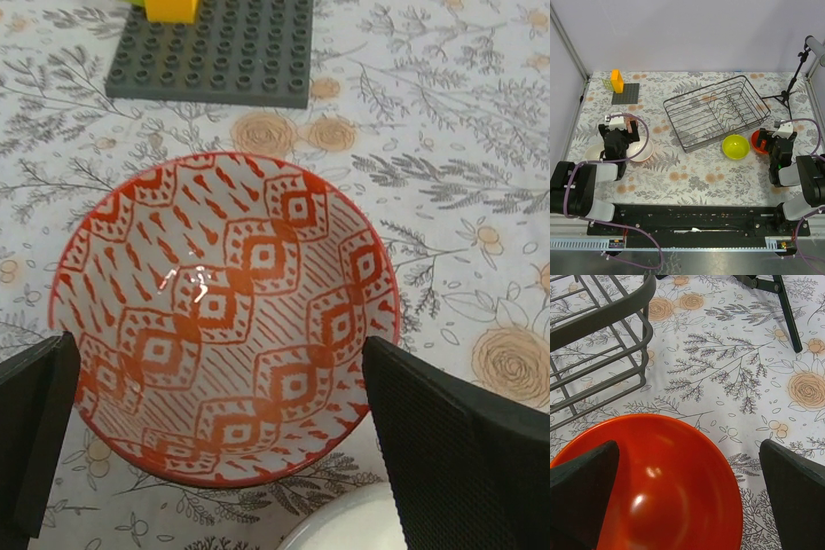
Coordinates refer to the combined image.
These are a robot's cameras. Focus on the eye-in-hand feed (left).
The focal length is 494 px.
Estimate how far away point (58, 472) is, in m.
0.210
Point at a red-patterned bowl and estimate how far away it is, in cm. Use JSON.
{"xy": [222, 315], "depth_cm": 21.1}
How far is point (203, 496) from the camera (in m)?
0.203
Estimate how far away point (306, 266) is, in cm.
20.3
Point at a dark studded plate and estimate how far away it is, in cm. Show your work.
Location: (215, 52)
Edge pixels: (117, 47), (310, 55)
Size in pixels = √((310 − 117)² + (55 − 47)²) = 193 px
Real size ≈ 12.6 cm
Depth = focal length × real size / size in pixels = 494 × 12.6 / 193 = 32.3 cm
